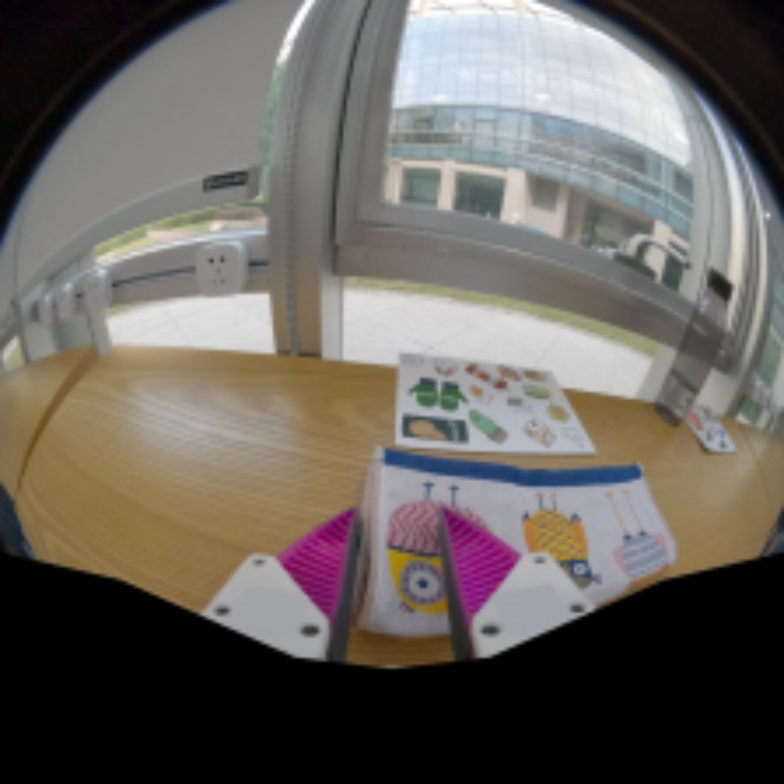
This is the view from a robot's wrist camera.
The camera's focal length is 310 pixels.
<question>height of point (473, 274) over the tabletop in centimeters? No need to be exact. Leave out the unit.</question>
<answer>10</answer>
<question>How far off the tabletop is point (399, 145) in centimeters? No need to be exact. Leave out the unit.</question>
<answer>26</answer>
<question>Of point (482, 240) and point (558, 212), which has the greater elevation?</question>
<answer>point (558, 212)</answer>
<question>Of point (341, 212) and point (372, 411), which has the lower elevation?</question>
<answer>point (372, 411)</answer>
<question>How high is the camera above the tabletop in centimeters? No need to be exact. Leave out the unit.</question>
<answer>20</answer>
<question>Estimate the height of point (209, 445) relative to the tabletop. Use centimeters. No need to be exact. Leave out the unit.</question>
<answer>0</answer>
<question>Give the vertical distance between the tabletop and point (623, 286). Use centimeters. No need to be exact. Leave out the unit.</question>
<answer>14</answer>
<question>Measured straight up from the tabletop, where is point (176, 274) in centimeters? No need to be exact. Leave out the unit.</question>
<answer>10</answer>
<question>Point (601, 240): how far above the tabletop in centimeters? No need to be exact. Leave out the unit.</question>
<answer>20</answer>
